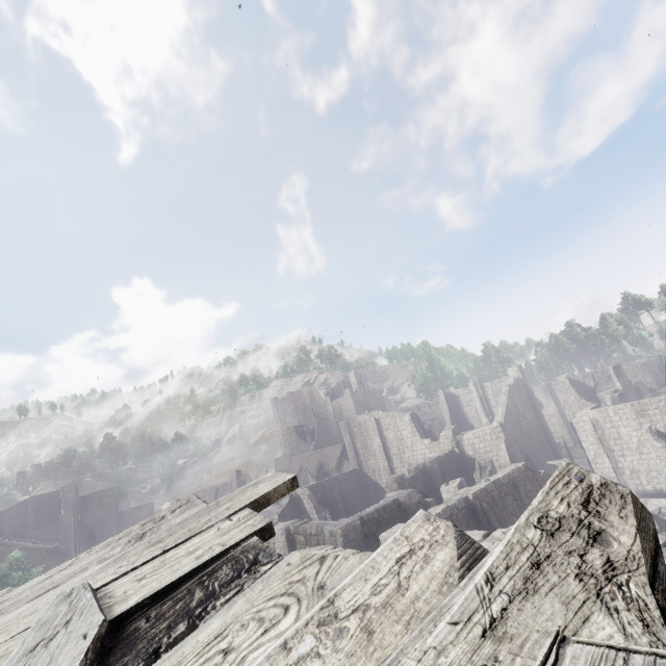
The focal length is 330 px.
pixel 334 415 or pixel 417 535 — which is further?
pixel 334 415

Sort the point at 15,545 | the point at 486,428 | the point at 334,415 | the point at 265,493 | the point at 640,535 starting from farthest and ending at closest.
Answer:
the point at 334,415
the point at 15,545
the point at 486,428
the point at 265,493
the point at 640,535

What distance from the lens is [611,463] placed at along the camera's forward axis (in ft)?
84.7

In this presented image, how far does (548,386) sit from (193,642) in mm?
69826

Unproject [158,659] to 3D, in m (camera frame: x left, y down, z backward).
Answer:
(1.00, 1.88, -1.91)

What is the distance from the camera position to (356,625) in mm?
1704

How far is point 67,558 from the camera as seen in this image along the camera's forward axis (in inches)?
1764

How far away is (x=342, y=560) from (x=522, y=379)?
4029 centimetres

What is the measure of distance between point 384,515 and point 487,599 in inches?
723

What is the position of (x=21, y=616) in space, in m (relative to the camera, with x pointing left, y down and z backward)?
(2.46, 2.24, -2.63)

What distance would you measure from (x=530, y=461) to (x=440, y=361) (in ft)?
158

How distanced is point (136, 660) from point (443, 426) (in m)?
45.9

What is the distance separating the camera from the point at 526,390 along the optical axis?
36312 mm

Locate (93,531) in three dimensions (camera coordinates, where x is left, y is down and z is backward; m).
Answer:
(41.40, 34.21, -57.47)

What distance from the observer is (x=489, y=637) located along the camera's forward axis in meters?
1.28

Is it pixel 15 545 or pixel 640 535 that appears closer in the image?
pixel 640 535

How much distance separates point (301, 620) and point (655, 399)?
3232cm

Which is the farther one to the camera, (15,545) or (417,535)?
(15,545)

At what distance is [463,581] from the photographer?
5.71 feet

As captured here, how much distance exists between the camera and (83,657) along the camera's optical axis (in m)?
1.89

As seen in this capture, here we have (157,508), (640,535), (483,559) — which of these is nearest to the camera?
(640,535)

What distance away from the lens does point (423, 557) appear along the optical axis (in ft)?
6.82

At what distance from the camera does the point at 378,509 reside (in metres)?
17.5
